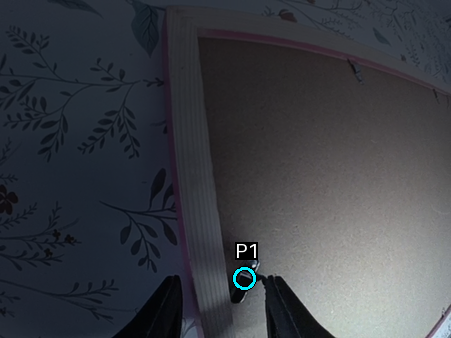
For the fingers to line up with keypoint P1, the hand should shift 1.0 centimetres to the right.
